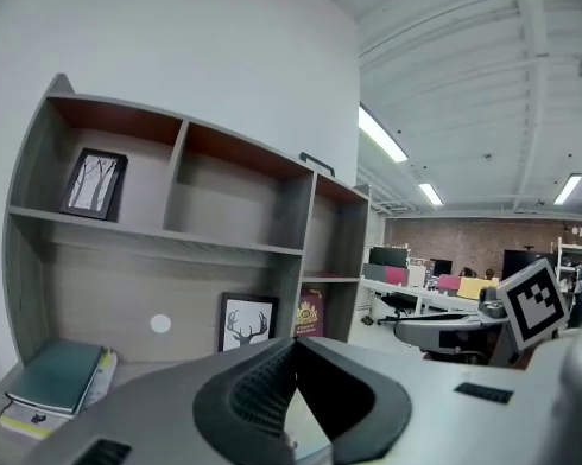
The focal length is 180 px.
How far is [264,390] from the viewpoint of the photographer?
0.07 meters

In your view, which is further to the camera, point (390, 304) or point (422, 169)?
point (422, 169)

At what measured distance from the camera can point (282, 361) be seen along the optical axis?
0.09 metres

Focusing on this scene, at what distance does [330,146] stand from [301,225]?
1.351 feet

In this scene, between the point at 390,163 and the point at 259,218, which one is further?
the point at 390,163

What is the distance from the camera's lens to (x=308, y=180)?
45.4 centimetres

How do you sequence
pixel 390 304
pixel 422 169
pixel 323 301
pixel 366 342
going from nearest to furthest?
pixel 323 301 → pixel 366 342 → pixel 390 304 → pixel 422 169

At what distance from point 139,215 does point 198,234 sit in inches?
5.74

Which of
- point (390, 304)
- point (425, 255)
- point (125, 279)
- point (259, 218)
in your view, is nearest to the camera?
point (125, 279)

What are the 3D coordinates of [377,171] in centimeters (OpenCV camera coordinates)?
(170.7, -123.6, 330.5)

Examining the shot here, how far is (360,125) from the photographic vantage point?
1.69m

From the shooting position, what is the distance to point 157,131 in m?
0.30

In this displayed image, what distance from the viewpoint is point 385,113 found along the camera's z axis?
6.199 ft

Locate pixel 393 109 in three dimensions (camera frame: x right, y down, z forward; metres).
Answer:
(1.244, -1.518, 1.797)

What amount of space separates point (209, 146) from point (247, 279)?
13.88 inches

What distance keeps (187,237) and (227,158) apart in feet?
0.80

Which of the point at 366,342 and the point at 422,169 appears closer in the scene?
the point at 366,342

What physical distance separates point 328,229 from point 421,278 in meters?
2.16

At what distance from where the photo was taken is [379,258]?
253.5 centimetres

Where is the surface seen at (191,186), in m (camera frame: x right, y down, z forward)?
(-0.240, -0.114, 0.399)

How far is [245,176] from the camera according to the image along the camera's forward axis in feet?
1.56

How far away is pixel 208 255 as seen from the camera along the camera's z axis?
415mm

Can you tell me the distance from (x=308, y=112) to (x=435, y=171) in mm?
3496
